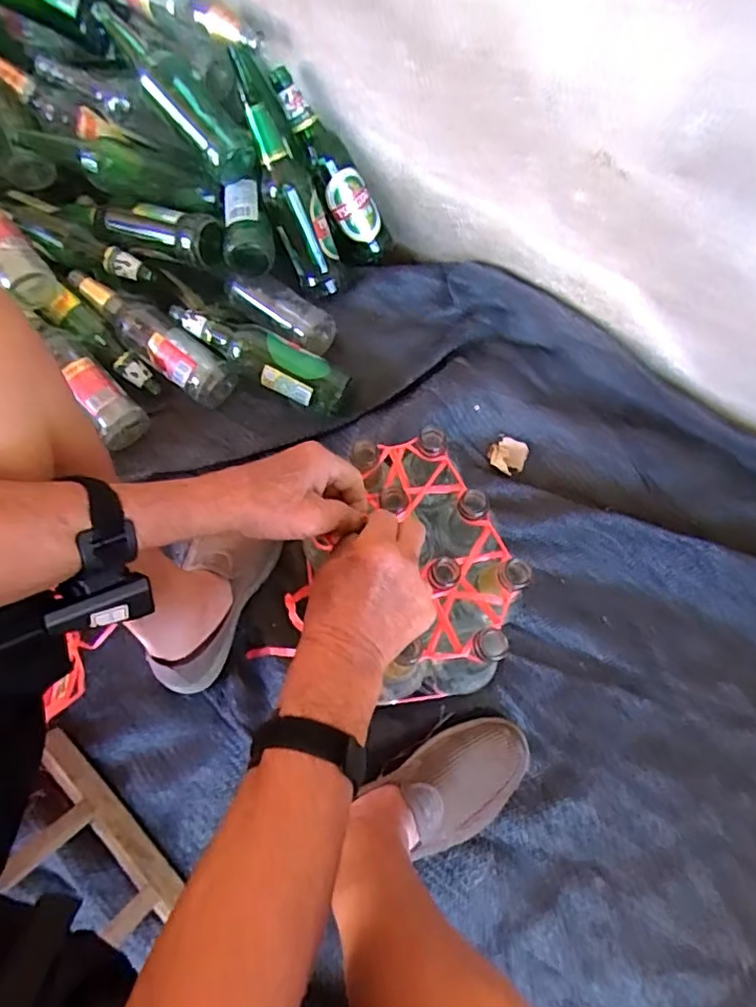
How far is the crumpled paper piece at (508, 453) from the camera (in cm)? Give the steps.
Opposite edges: (488, 449), (525, 463)
Real size ≈ 5.4 cm
Size in pixels = √((525 − 488)² + (463 − 449)²) = 40 px
Focal length ≈ 600 px
Distance = focal length × real size ÷ size in pixels = 600 × 5.4 ÷ 40 = 81.0 cm
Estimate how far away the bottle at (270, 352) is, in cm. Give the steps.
Opposite edges: (169, 310), (341, 398)
Real size ≈ 27.3 cm
Size in pixels = √((341 − 169)² + (398 − 310)²) = 193 px
Distance = focal length × real size ÷ size in pixels = 600 × 27.3 ÷ 193 = 84.9 cm
